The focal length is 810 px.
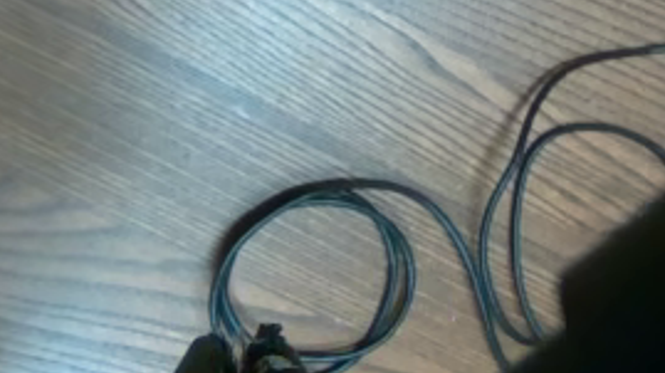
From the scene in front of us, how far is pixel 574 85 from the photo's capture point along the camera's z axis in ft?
1.535

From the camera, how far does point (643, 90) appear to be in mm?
481

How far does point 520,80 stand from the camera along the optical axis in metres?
0.458

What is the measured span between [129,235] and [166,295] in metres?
0.039

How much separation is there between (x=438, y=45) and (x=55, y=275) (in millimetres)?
238

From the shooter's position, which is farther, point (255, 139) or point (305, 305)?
point (305, 305)

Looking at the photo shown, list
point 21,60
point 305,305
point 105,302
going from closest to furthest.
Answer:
point 21,60
point 105,302
point 305,305

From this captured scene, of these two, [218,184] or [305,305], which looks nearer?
[218,184]

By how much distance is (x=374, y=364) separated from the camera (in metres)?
0.474

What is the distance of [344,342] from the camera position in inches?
18.34

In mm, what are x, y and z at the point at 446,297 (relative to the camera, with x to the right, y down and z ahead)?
(63, 62, 476)

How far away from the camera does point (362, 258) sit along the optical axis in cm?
45.7

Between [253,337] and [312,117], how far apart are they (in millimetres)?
124

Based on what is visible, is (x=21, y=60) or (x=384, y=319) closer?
(x=21, y=60)

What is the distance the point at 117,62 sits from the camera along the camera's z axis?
15.61 inches

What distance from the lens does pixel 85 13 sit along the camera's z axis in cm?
38.7

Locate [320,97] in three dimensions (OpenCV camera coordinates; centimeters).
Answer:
(-0.7, -4.8, 42.9)

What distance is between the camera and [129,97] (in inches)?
15.84

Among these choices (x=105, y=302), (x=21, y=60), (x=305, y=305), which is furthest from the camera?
(x=305, y=305)

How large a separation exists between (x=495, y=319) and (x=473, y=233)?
0.055 metres

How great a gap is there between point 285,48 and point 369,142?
70mm

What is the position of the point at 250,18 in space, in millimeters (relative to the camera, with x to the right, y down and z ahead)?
(-43, -87, 410)

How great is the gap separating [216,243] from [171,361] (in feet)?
0.229
